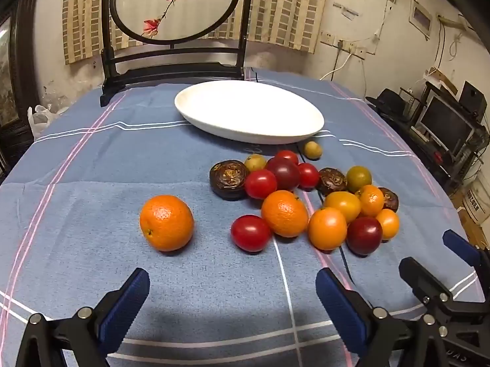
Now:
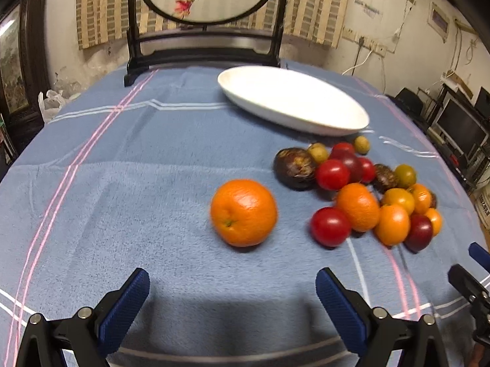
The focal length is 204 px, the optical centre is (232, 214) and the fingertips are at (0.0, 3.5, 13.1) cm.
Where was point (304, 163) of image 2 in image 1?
[234, 175]
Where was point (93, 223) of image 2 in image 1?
[63, 233]
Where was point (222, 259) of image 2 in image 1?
[151, 261]
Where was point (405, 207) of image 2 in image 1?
[346, 210]
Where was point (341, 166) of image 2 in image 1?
[268, 175]
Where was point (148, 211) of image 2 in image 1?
[102, 223]
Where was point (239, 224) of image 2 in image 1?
[155, 232]
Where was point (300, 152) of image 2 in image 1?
[232, 164]
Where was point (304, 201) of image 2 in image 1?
[233, 210]
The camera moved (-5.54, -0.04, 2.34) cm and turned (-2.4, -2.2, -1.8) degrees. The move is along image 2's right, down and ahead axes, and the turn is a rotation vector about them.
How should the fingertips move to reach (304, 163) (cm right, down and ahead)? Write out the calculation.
Same point in image 1: (234, 175)
Lens distortion: too large to triangulate
Estimated depth ≈ 17.5 cm
Right of the camera ≈ 6.7 cm
Down from the camera ≈ -4.6 cm
Offset = (right, down, depth) - fingertips = (6.7, -4.6, 17.5) - (0.0, 3.5, 13.1) = (6.7, -8.1, 4.4) cm
If I closed now, would that point be between the fingertips? no
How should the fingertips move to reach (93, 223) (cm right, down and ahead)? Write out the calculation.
Same point in image 1: (63, 233)
Lens distortion: too large to triangulate
Estimated depth ≈ 14.4 cm
Right of the camera ≈ -11.8 cm
Down from the camera ≈ 0.8 cm
Offset = (right, down, depth) - fingertips = (-11.8, 0.8, 14.4) - (0.0, 3.5, 13.1) = (-11.8, -2.7, 1.3) cm
If I closed now, would that point be between the fingertips? no
